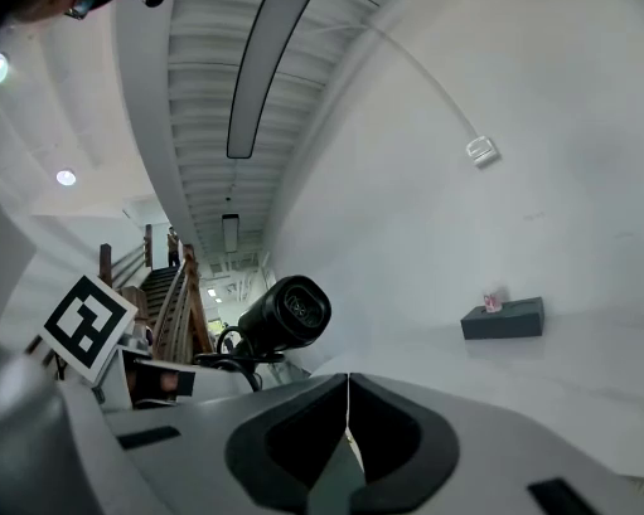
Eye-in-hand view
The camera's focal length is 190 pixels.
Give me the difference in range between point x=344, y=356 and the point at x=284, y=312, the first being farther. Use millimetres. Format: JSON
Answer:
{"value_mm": 596}
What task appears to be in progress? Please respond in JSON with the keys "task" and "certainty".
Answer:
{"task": "unclear; the gripper does not appear to be holding an object, and a dark grey box with a small item on it is in view", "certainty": "low"}
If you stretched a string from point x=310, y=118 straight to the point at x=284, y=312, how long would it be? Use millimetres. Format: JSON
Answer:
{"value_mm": 1752}
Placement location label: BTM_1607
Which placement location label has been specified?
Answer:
BTM_1607
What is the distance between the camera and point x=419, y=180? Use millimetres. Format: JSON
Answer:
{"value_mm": 716}
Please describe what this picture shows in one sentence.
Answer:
A wide-angle view past a gripper with black fingers shows a black cylindrical device, a black-and-white square marker, a dark grey box against a pale wall, and a staircase with wooden railings in the background.
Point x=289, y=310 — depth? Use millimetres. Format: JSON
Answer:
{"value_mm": 177}
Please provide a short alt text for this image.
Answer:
Gripper's view of a white-walled interior with a staircase in the background.
